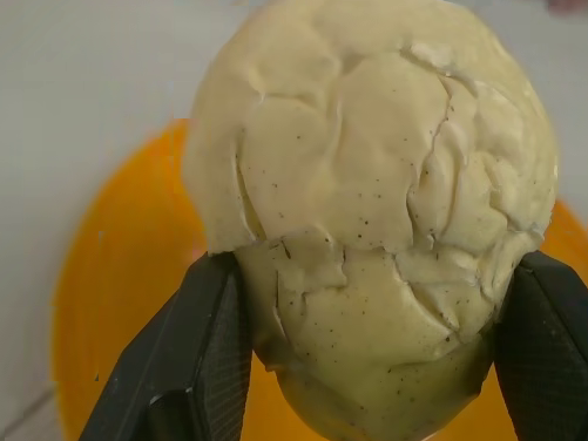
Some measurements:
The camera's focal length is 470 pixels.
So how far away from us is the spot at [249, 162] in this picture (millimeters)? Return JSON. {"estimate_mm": 74}
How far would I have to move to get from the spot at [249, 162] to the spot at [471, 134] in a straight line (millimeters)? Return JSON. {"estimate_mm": 35}
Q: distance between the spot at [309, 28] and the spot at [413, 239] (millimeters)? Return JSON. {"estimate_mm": 39}
